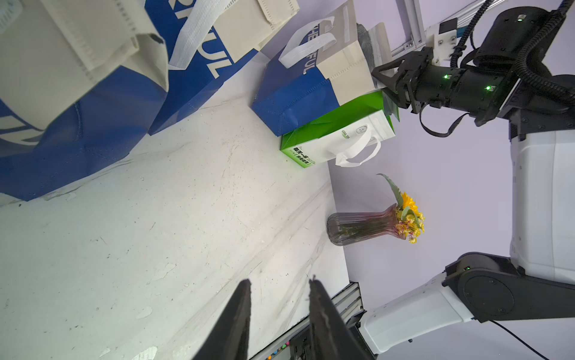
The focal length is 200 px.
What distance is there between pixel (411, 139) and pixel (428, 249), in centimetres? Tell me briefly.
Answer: Roughly 33.6cm.
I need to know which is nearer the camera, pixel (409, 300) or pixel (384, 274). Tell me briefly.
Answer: I'd say pixel (409, 300).
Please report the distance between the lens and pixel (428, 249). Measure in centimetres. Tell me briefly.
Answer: Approximately 62.9cm.
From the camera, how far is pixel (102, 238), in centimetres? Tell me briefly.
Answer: The camera is 25.1cm from pixel (102, 238).
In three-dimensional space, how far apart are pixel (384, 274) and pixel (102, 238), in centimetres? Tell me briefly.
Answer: Best guess: 77.2cm.
